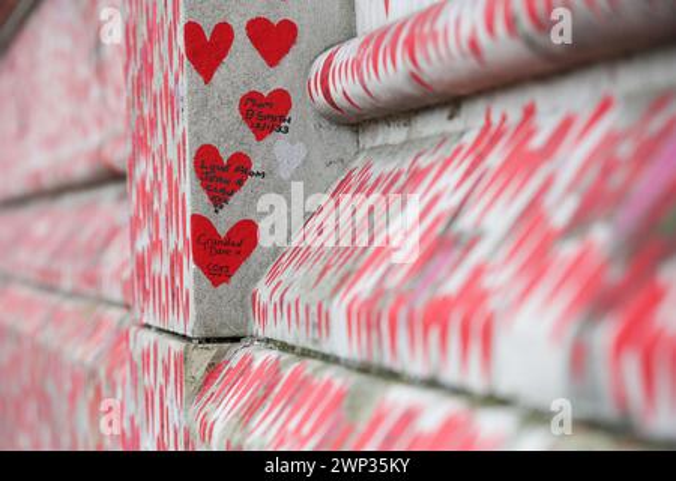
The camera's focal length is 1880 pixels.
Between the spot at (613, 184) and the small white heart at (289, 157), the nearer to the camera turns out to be the spot at (613, 184).
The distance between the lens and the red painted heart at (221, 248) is 2.06 m.
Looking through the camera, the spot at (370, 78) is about 1.94 m away.
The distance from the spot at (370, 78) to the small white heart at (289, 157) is 0.19 m.
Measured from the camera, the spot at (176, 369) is 2.12 m away.
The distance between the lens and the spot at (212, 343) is 2.09 m.
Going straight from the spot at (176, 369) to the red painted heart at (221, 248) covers 0.16 m.
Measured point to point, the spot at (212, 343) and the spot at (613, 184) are 0.72 m apart.
